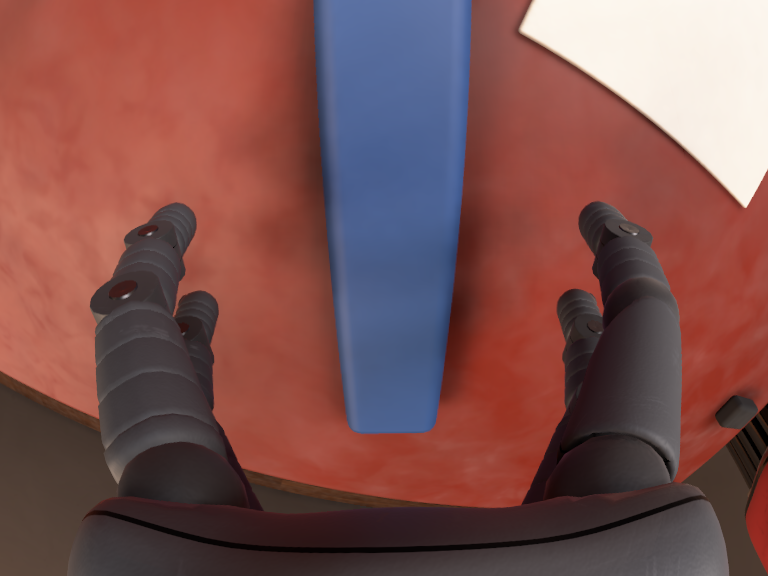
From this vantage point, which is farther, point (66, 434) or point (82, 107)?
point (66, 434)

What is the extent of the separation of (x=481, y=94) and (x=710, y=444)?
1.375ft

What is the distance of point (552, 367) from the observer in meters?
0.21

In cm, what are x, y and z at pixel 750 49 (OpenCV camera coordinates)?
(17.0, -11.0, 10.1)

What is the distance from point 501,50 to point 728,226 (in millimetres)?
160

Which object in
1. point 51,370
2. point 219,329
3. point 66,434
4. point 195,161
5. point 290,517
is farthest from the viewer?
point 66,434

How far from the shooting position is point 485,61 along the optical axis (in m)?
0.12

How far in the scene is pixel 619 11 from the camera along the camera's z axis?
10.5 centimetres

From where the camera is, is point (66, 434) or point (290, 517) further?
point (66, 434)

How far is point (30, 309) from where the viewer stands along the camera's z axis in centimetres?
18.6

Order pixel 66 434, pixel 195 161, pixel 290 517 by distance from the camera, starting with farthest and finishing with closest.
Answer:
pixel 66 434
pixel 195 161
pixel 290 517

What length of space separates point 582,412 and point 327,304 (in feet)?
0.47

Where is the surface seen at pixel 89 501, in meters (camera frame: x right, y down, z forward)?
(-1.358, 0.984, 1.277)

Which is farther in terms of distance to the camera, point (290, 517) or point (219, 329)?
point (219, 329)

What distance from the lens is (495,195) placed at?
153 mm

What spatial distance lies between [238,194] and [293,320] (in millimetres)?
67

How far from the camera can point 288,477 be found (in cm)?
27.7

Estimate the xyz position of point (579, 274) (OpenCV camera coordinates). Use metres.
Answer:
(0.094, -0.007, 0.175)

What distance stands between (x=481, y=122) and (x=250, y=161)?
0.09 meters

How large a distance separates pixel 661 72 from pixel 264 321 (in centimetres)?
21.4

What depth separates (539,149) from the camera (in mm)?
142

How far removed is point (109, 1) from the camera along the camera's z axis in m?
0.10

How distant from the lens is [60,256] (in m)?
0.17
